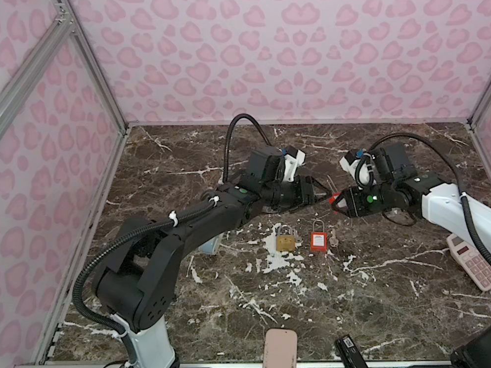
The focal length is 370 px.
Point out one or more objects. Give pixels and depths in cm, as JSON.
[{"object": "brass padlock", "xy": [285, 240], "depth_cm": 94.6}, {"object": "red padlock", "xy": [319, 239], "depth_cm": 94.1}, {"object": "blue grey stapler", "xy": [207, 248], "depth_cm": 92.1}]
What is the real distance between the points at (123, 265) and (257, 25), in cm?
73.3
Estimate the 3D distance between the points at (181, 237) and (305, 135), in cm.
74.6
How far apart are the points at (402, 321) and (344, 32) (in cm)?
74.6
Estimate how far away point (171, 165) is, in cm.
112.6
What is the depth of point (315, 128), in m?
1.22
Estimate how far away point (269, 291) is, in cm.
87.7
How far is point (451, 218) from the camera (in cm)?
58.2
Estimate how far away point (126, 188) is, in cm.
107.3
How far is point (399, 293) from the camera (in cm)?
87.3
